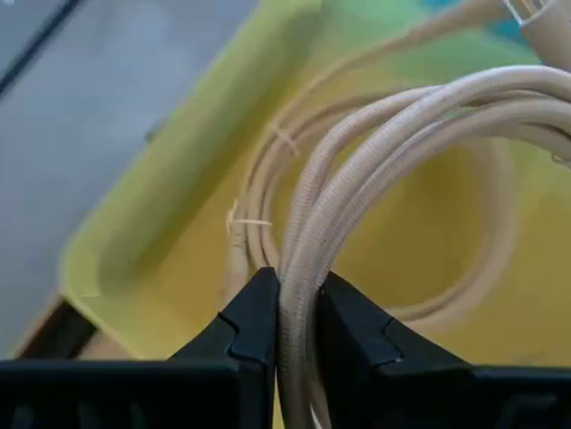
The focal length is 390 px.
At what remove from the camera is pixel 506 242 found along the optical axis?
0.653 feet

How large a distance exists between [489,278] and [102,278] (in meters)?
0.183

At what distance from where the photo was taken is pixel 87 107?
4.081 feet

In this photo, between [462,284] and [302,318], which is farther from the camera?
[462,284]

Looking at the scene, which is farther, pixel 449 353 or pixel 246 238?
pixel 246 238

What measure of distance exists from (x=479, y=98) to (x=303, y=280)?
0.198 ft

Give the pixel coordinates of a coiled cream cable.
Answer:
[431,119]

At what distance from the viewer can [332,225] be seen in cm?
8.9

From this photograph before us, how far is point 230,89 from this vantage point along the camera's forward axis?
0.624ft

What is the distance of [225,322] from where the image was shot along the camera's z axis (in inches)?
2.83

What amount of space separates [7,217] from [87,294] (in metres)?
1.284

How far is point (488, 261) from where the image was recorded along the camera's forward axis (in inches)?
7.75

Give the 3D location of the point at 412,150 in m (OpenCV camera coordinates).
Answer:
(0.030, -0.015, 0.093)

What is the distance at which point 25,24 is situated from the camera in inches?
53.73

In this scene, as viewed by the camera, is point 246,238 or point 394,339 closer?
point 394,339

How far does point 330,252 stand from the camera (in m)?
0.090

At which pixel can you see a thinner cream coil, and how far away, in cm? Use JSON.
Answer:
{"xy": [258, 227], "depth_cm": 19.9}

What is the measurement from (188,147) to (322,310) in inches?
4.94

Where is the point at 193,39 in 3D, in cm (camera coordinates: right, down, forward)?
(-31.4, -59.0, 128.5)
